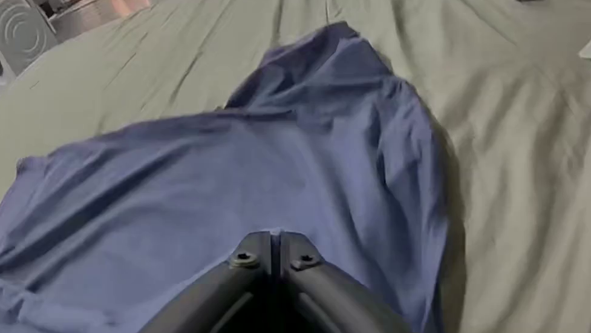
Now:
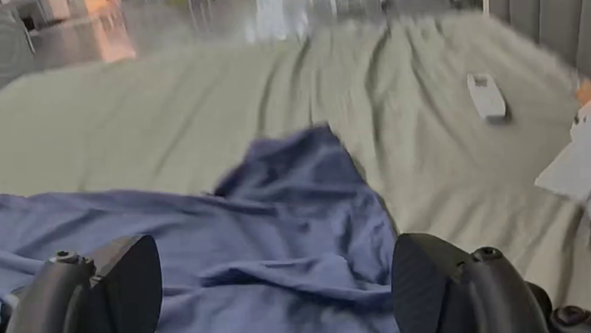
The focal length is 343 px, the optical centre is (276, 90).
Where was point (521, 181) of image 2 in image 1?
[565, 56]
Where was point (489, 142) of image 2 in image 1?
[522, 20]
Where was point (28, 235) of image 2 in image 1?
[48, 189]
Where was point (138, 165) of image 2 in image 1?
[154, 98]
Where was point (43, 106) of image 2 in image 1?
[63, 71]
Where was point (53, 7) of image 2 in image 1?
out of view
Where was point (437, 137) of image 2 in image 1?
[465, 20]
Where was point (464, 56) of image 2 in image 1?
out of view
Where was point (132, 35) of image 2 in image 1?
out of view
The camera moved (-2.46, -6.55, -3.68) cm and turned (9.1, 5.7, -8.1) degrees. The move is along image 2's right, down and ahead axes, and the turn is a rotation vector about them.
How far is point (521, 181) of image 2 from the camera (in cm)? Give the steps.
Match in image 1: (565, 56)
Lens distortion: too large to triangulate
Estimated depth ~ 37.7 cm
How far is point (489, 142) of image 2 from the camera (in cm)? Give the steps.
Match in image 1: (522, 20)
Lens distortion: too large to triangulate
Estimated depth ~ 46.4 cm
